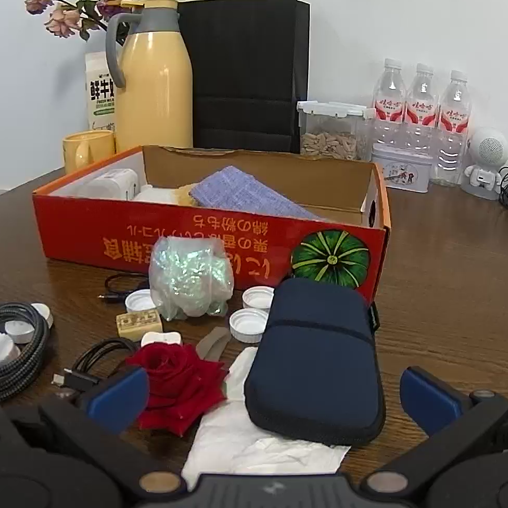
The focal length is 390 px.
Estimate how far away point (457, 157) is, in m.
0.64
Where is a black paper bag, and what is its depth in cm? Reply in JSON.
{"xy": [246, 74], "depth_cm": 62.3}
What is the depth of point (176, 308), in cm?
26.3
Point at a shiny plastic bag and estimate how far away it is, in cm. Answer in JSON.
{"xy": [188, 277], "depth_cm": 25.3}
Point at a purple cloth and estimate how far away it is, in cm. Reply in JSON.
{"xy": [243, 195], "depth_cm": 37.7}
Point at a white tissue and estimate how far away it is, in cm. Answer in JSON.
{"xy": [259, 443], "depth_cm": 17.4}
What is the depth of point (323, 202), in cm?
49.5
